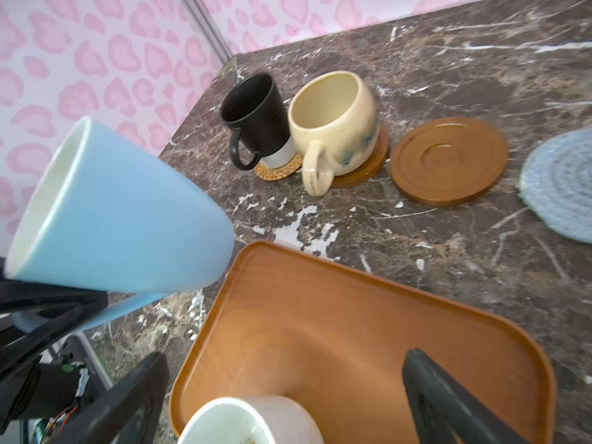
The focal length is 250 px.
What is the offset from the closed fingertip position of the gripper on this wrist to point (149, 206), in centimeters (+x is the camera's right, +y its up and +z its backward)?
(-7.0, 5.8, -3.1)

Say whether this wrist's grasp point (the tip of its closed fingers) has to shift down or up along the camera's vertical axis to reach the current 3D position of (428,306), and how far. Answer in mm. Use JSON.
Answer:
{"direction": "down", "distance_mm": 21}

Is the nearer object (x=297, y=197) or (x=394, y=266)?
(x=394, y=266)

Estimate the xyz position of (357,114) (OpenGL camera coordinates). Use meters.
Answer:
(0.063, 0.103, -0.259)

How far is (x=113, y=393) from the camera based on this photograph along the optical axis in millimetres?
69

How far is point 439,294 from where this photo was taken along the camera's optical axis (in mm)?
236

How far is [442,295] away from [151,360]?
0.779ft

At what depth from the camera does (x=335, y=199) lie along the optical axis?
1.087 ft

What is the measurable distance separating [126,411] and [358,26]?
65.6 cm

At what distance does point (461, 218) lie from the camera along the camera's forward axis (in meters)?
0.257

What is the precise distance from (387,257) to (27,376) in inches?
18.18

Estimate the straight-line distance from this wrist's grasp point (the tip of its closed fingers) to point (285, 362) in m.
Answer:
0.186

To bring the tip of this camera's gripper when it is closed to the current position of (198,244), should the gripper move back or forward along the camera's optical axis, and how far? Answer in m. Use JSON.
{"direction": "forward", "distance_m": 0.060}

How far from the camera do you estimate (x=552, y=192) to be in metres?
0.230

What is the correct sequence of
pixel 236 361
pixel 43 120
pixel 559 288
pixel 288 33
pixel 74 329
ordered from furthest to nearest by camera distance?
1. pixel 288 33
2. pixel 43 120
3. pixel 236 361
4. pixel 559 288
5. pixel 74 329

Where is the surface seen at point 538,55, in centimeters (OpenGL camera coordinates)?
(28.1, 18.1, -30.4)

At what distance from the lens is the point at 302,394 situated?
0.239m

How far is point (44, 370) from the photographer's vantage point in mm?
321

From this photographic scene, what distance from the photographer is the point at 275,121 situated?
338mm

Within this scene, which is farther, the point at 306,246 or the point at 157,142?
the point at 157,142

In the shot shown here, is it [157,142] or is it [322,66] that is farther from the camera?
[157,142]

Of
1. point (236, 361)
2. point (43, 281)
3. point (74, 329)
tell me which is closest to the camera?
point (43, 281)

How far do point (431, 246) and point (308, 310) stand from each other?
0.140 metres

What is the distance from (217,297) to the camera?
320 mm

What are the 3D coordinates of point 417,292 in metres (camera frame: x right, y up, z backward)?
(0.108, -0.059, -0.229)

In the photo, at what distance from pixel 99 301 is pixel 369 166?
0.295 metres

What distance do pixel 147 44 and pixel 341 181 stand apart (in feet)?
2.076
